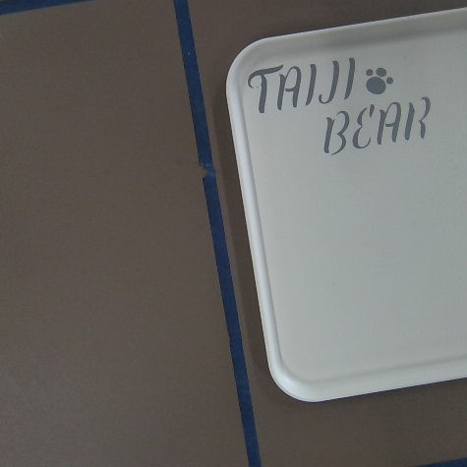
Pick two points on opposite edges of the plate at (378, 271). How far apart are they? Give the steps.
Actual size ≈ 26.9 cm
Edge pixels: (376, 22), (432, 382)
Size in the image = sqrt((432 - 376)^2 + (382 - 22)^2) = 364 px
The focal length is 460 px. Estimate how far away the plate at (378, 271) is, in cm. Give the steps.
Depth = focal length * actual size / size in the image = 460 * 26.9 / 364 = 34.0 cm
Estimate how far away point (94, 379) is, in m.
0.35
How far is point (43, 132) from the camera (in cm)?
33.2
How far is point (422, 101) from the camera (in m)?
0.33
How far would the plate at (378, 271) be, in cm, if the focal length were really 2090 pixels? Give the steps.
Depth = focal length * actual size / size in the image = 2090 * 26.9 / 364 = 154.5 cm
